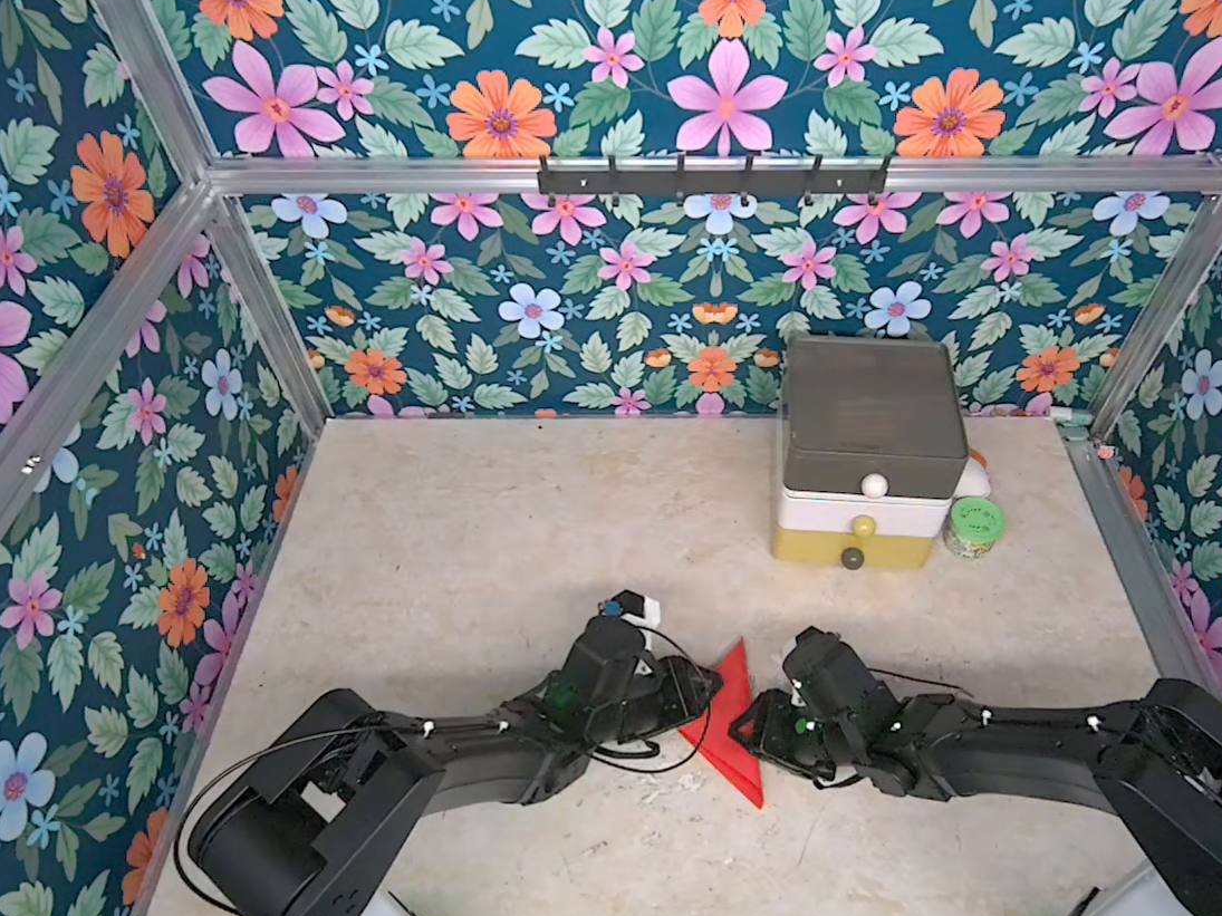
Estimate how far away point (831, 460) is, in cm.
92.4
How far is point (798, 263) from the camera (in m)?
1.06
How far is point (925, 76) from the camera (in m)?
0.88
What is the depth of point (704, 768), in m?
0.89
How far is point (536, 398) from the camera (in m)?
1.24
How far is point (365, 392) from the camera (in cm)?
123.5
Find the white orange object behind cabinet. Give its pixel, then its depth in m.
(977, 479), 1.104 m
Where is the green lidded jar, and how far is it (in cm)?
(974, 526), 104.5 cm
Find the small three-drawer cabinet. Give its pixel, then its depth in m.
(873, 444), 0.918 m
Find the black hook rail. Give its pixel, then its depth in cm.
(749, 179), 93.4 cm
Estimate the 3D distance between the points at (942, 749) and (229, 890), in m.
0.49
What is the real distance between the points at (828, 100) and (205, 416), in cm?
82.4
